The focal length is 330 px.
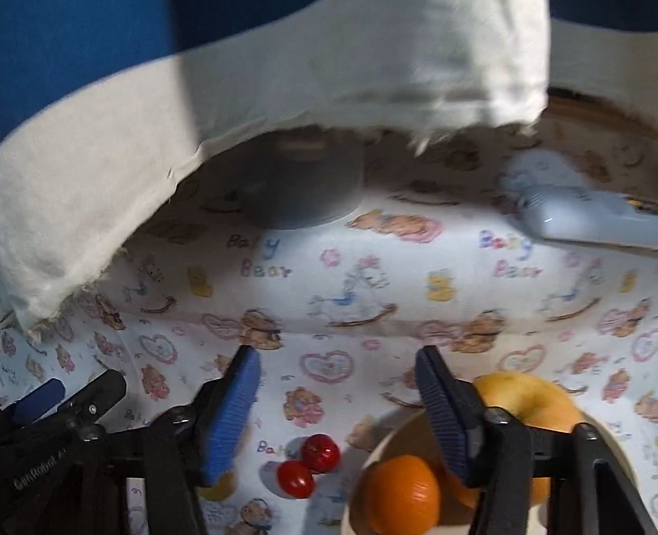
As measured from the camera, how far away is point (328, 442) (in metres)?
0.188

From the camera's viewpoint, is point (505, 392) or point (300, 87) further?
point (505, 392)

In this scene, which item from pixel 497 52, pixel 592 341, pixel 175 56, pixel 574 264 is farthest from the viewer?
pixel 592 341

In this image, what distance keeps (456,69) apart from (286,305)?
14.0 centimetres

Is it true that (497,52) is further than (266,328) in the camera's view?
No

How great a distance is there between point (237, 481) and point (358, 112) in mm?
222

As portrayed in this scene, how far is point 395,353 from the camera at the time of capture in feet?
0.609

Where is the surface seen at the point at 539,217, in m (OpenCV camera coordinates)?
(0.105, -0.025, 0.137)

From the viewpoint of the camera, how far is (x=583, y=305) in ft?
0.490

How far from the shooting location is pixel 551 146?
215 millimetres

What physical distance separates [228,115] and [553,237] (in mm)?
157

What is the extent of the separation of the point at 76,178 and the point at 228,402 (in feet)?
0.248

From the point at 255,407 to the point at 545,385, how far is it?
0.196 meters

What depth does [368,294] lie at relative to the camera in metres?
0.163

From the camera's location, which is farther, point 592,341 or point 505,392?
point 592,341

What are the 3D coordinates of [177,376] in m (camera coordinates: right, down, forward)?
(-0.122, 0.087, 0.230)

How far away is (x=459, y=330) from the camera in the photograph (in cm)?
17.0

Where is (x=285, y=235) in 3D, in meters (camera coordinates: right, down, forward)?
(-0.022, -0.016, 0.165)

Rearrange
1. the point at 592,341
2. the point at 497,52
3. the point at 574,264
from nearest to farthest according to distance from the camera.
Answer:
1. the point at 497,52
2. the point at 574,264
3. the point at 592,341

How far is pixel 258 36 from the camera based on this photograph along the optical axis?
0.092 meters

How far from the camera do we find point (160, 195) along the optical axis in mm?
91

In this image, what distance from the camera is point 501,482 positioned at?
0.158 feet

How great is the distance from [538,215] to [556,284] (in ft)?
0.134
